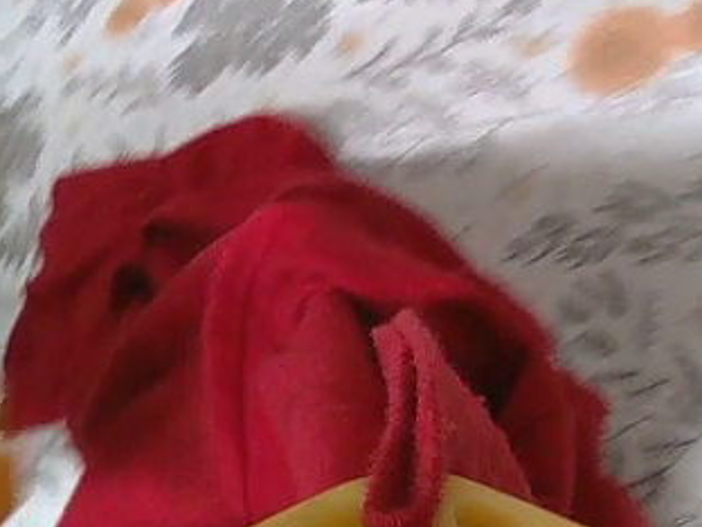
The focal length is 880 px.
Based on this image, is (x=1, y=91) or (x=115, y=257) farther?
(x=1, y=91)

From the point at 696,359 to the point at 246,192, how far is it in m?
0.208

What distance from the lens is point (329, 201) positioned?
0.352 metres

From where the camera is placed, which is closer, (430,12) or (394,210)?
(394,210)

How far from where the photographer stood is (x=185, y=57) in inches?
21.45

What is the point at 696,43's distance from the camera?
0.352 metres

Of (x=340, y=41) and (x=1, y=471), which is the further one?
(x=340, y=41)

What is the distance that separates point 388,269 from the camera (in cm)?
26.8

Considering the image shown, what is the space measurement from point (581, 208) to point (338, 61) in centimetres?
17.5

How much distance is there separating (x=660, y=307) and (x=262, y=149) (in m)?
0.202

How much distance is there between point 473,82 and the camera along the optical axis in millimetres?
409

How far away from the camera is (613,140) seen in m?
0.356

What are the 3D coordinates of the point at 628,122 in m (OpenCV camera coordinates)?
(0.115, -0.058, 0.355)

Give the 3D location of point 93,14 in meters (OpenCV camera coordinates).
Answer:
(-0.186, -0.180, 0.628)

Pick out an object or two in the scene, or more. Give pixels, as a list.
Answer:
- cloth [232,347]

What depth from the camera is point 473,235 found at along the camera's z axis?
0.374 meters

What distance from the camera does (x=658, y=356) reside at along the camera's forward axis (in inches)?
12.23

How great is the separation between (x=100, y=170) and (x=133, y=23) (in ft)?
0.465
